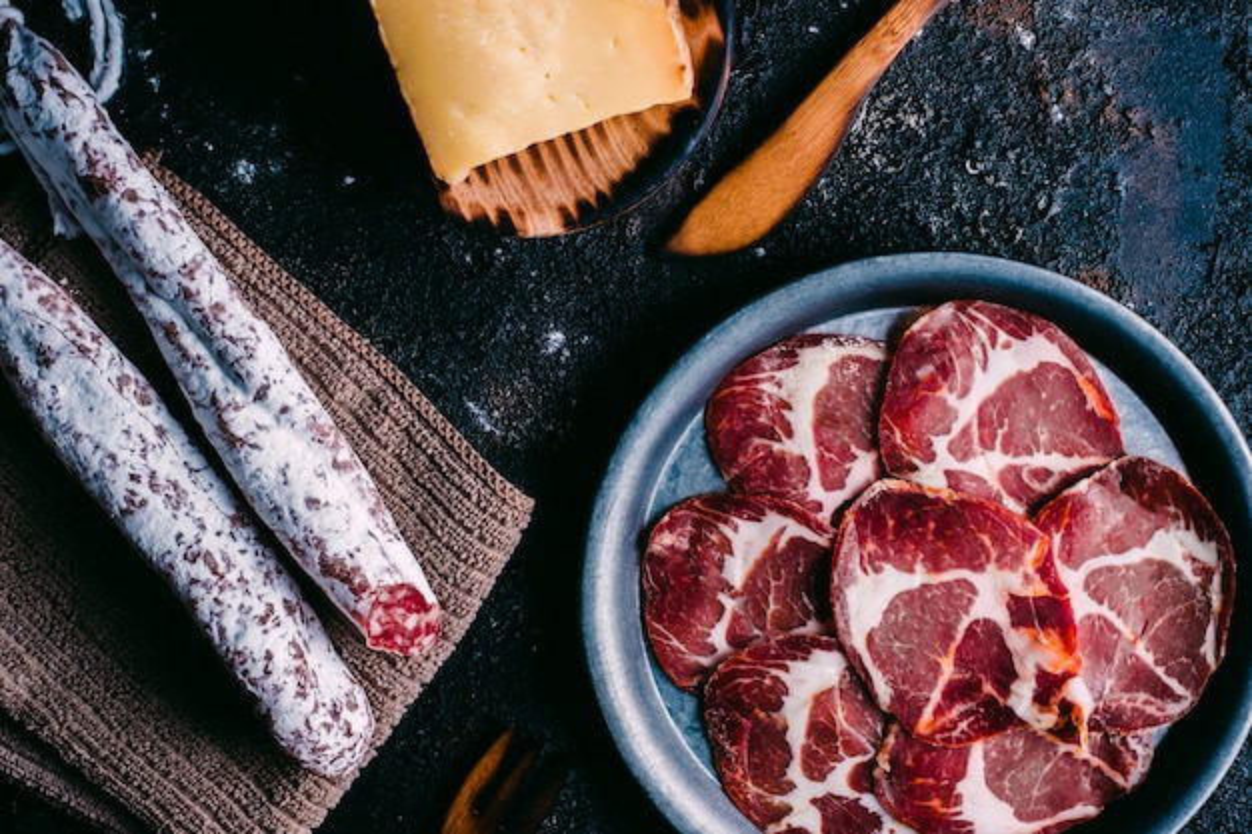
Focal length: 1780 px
Along the camera's viewing axis, the cured meat slice at pixel (x=1143, y=589) is 56.6 cm out.
Seen from the camera, the spot at pixel (x=111, y=47) lies at a depth of 57.4 cm.
The real-world distance between the cured meat slice at pixel (x=1143, y=589) and the spot at pixel (x=111, y=47) is approximately 37.4 cm.
Measured from the camera, the spot at pixel (x=781, y=3) is 58.8 cm away.
The camera sees the spot at pixel (x=1203, y=131) at a depth of 59.2 cm.
